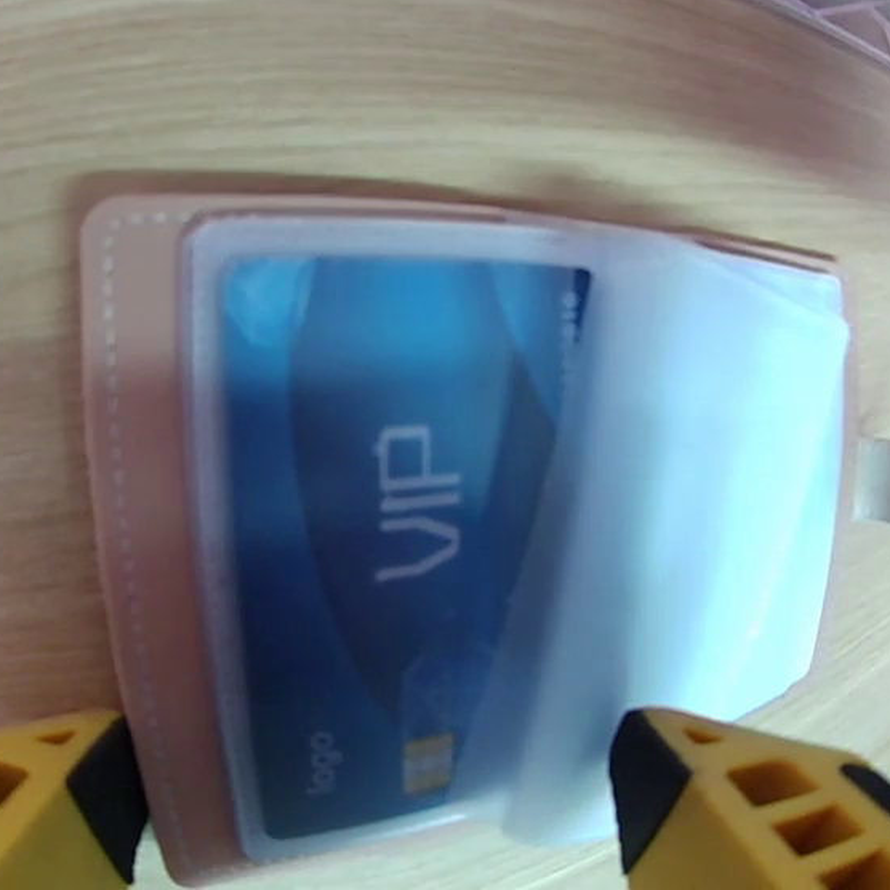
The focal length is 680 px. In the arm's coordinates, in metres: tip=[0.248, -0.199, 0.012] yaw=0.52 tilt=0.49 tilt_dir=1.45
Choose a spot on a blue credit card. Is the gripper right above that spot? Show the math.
Blue credit card: at (396, 527)
Where the gripper would land: (380, 744)
Error right in the image ≈ 0.001 m
Error up in the image ≈ 0.034 m
Image right, in the arm's axes = (cos(yaw), sin(yaw)) = (cos(0.52), sin(0.52)) = (0.868, 0.497)
Image up, in the arm's axes = (-sin(yaw), cos(yaw)) = (-0.497, 0.868)
Move = error right × image right + error up × image up = 0.001 × (0.868, 0.497) + 0.034 × (-0.497, 0.868) = (-0.016, 0.030) m
Target = tip + move = (0.248, -0.199) + (-0.016, 0.030) = (0.232, -0.169) m
Length of the move = √((-0.016)² + 0.030²) = 0.034 m
Lined up (within 0.02 m)? 0.034 ≥ 0.02, so no
